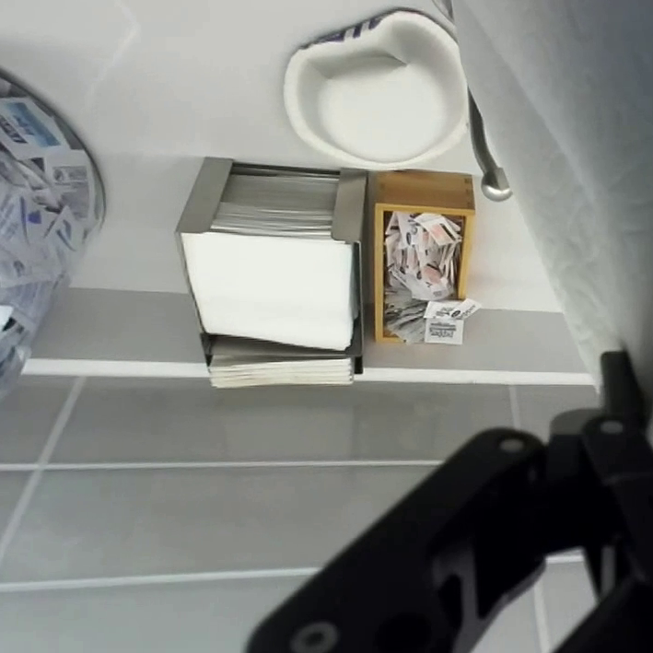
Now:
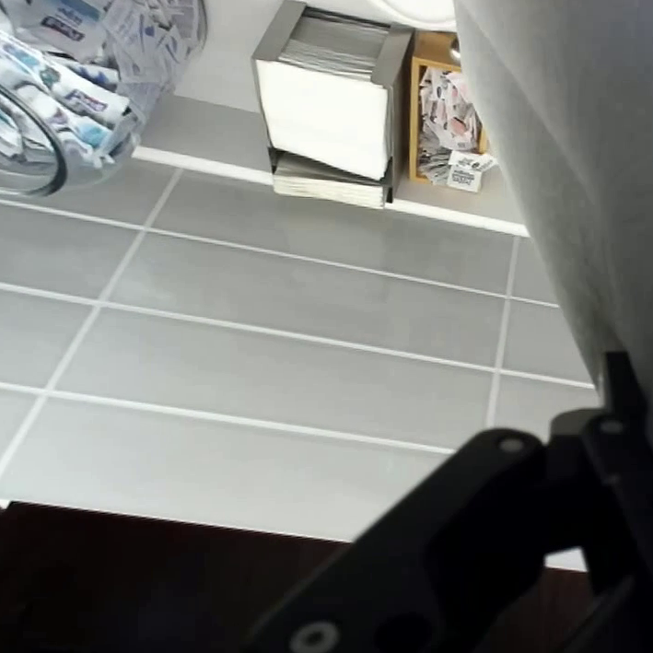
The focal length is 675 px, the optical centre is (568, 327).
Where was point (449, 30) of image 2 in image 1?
[411, 168]
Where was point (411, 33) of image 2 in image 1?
[365, 177]
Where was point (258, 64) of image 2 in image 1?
[184, 238]
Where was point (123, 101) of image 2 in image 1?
[5, 312]
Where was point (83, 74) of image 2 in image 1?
out of view
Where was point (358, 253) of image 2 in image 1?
[329, 443]
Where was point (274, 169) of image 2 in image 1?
[210, 359]
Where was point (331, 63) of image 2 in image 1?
[277, 223]
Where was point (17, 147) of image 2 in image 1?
out of view
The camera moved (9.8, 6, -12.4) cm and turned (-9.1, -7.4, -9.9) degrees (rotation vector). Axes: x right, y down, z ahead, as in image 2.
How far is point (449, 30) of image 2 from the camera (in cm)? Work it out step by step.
Same point in image 1: (411, 168)
Lens distortion: small
Corrected for the turn = (411, 168) rotated by (9.1, 7.4, 9.9) degrees = (534, 36)
Disparity in x = 534 - 449 = 85 px
Pixels from centre = 534 - 568 = -34 px
Depth = (focal length * move right - pixels from centre * move ahead) / disparity = (675 * 9.8 - (-34) * (-12.4)) / 85 = (6615 - 421.6) / 85 = 6193.4 / 85 = 72.9 cm
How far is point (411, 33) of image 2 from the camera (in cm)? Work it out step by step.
Same point in image 1: (365, 177)
Lens distortion: small
Corrected for the turn = (365, 177) rotated by (9.1, 7.4, 9.9) degrees = (487, 39)
Disparity in x = 487 - 411 = 76 px
Pixels from centre = 487 - 568 = -81 px
Depth = (focal length * move right - pixels from centre * move ahead) / disparity = (675 * 9.8 - (-81) * (-12.4)) / 76 = (6615 - 1004.4) / 76 = 5610.6 / 76 = 73.8 cm
